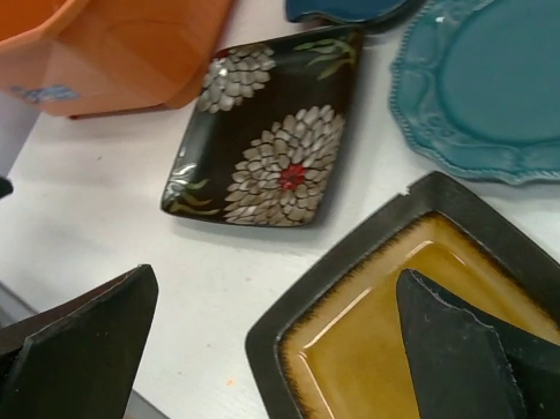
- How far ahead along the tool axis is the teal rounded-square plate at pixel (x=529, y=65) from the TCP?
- Close to 0.205 m.
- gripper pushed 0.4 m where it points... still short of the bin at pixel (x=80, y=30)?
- No.
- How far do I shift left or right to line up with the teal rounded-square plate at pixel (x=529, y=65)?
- Should be 0.168 m to the right.
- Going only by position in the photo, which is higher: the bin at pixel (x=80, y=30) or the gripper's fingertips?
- In the photo, the bin at pixel (x=80, y=30) appears higher than the gripper's fingertips.
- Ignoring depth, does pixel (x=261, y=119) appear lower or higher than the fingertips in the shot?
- In the shot, pixel (x=261, y=119) appears higher than the fingertips.
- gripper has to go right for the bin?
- No.
